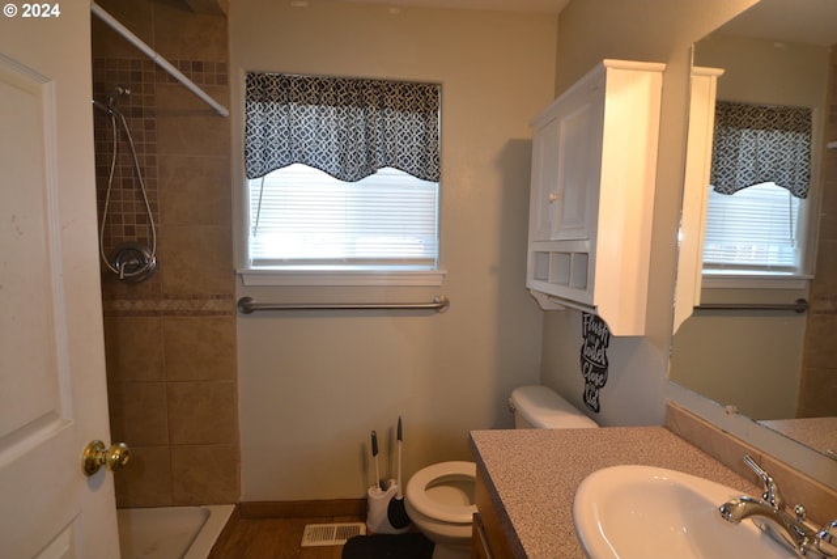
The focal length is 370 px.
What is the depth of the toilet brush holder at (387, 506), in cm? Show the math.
Edges: (390, 479), (390, 533)
Actual span ≈ 25.9 cm
Span in the image = 533 − 479 = 54 px
Depth = focal length × actual span / span in the image = 370 × 25.9 / 54 = 177.5 cm
